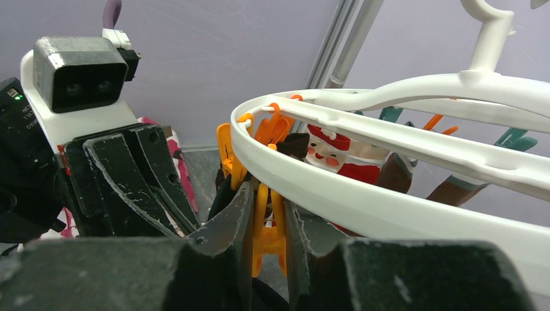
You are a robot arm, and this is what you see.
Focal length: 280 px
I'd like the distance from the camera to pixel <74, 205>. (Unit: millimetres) 181mm
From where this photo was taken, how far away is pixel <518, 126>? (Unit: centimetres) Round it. 18cm
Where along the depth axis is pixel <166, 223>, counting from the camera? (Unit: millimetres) 178mm
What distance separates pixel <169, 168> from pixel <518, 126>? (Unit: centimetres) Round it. 24cm
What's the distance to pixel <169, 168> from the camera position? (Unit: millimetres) 199mm
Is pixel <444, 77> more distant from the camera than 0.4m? no
